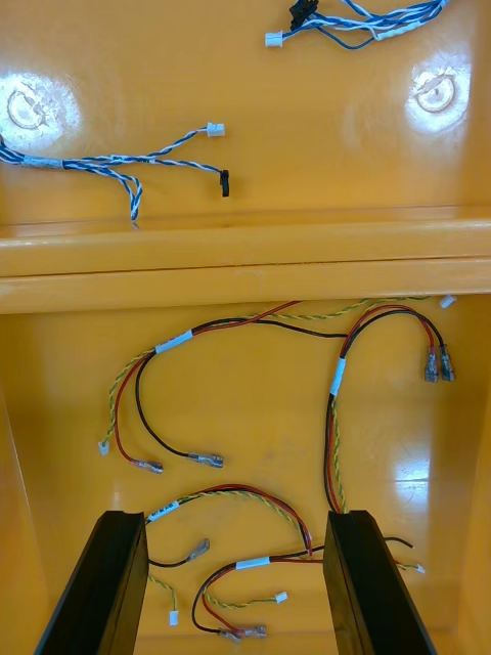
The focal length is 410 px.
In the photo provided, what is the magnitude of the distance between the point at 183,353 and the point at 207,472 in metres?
0.082

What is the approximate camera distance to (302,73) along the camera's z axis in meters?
0.198

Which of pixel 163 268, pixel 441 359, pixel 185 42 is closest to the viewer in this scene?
pixel 163 268

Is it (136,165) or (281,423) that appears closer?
(136,165)

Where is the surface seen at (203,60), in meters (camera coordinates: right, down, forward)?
(-0.017, -0.131, 0.196)

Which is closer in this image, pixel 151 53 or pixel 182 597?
pixel 151 53

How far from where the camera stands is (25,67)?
19.6 cm

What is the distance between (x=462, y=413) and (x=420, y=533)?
9.4 cm

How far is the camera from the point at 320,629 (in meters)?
0.301

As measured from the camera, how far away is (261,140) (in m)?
0.207

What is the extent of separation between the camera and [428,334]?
237mm

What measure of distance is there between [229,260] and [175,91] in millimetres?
103

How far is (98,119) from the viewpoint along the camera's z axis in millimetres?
203

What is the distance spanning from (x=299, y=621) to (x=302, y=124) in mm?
337

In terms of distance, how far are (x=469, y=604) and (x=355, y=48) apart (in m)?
0.365

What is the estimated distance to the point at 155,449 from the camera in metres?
0.256

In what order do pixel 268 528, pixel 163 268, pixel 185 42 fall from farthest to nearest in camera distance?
pixel 268 528 → pixel 185 42 → pixel 163 268

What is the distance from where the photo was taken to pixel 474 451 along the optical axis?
0.261 metres

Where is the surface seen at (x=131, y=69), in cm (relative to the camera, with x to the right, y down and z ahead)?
(-5.2, -12.7, 19.7)

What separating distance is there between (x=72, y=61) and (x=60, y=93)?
16 millimetres

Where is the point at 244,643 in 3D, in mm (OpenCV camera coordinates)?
(6, 237, 299)

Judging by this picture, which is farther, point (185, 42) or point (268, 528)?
point (268, 528)

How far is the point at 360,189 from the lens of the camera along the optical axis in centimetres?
21.4
